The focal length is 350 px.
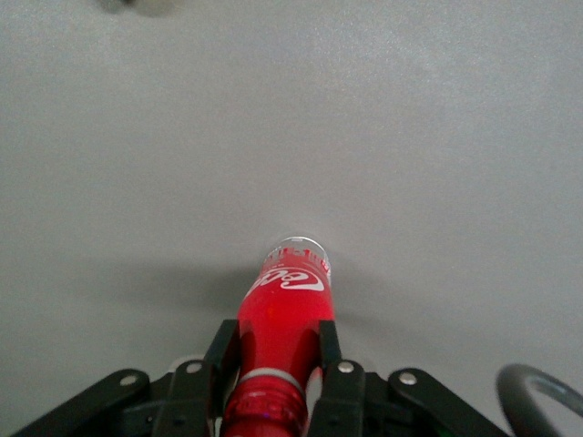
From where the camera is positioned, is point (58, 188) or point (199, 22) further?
point (58, 188)

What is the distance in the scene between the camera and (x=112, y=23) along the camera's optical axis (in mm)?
261

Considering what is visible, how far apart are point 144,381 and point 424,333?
24.7 centimetres

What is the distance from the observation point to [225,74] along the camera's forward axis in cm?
26.4

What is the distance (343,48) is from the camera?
258 millimetres

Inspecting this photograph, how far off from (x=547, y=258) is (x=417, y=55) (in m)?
0.190

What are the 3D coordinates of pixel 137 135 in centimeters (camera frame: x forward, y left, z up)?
(27.4, 12.5, 6.6)

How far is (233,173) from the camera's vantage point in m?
0.277

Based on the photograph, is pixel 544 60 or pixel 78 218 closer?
pixel 544 60

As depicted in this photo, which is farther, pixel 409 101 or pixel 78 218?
pixel 78 218

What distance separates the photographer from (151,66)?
0.265 meters

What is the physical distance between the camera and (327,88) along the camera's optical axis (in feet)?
0.863

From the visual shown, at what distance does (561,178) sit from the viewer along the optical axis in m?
0.267

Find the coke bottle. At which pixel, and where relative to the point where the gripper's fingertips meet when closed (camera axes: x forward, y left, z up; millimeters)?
(287,305), offset (-2, -6, 16)

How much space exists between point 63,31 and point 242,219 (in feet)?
0.645

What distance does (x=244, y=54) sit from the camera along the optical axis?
261 mm

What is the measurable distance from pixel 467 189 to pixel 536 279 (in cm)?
9.5

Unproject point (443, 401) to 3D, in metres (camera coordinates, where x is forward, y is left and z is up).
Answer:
(0.090, -0.038, -0.047)
